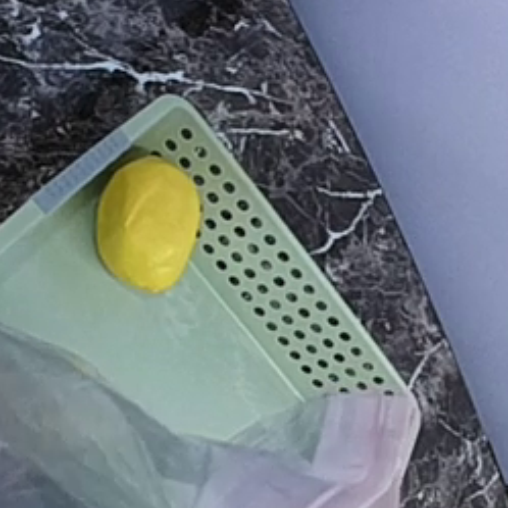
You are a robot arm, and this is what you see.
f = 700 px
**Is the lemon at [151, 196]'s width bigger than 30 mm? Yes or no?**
Yes.

